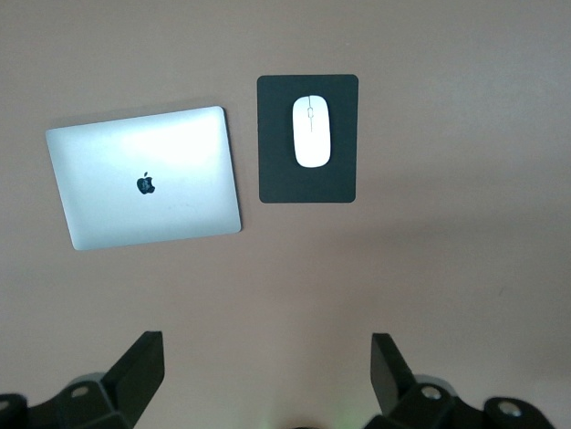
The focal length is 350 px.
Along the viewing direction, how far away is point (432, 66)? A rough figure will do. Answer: 56 centimeters.
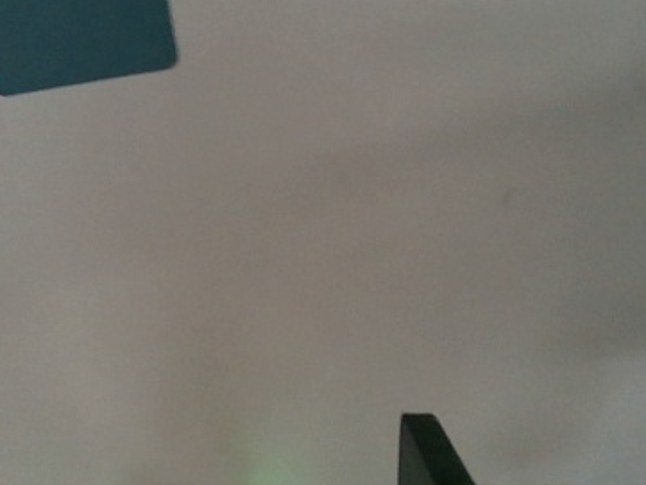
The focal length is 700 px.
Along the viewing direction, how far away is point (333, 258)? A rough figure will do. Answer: 65 centimeters.
